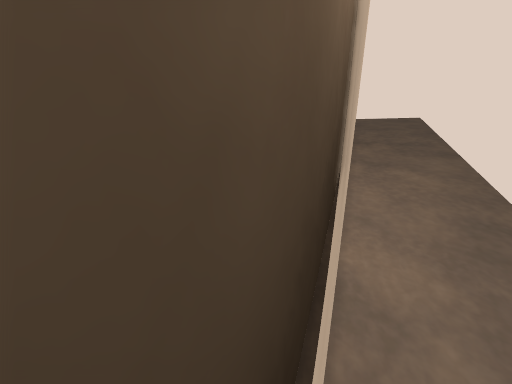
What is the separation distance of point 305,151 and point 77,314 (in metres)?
0.382

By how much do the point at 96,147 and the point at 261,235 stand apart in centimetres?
18.2

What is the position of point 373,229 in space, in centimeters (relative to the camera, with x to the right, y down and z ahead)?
(67.4, 21.5, 120.9)

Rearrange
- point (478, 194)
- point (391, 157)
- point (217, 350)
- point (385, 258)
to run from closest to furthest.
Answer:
point (217, 350)
point (385, 258)
point (478, 194)
point (391, 157)

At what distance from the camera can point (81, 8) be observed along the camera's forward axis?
65mm

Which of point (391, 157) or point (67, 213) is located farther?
point (391, 157)

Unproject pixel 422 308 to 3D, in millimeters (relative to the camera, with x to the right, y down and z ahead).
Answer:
(634, 444, 803)

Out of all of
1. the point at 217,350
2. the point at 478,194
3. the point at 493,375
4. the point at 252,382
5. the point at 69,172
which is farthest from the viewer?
the point at 478,194

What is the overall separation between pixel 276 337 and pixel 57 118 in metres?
0.405

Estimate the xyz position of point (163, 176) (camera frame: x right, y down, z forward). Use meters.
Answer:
(-0.044, -0.007, 0.101)

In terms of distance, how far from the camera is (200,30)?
0.368 feet

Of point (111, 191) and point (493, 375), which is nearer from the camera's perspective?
point (111, 191)

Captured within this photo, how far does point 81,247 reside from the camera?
7.2 centimetres

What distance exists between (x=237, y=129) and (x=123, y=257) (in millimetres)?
111

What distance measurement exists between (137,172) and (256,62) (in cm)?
14.2

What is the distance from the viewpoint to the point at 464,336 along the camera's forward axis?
71.0cm

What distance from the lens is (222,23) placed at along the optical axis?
12.9 cm

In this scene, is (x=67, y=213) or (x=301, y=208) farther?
(x=301, y=208)

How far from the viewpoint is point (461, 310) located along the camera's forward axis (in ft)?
2.567

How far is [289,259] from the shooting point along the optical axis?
1.241 feet

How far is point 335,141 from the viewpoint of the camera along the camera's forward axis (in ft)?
3.456

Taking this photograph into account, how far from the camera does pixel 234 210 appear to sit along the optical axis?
169 mm

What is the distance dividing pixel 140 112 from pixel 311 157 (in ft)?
1.383
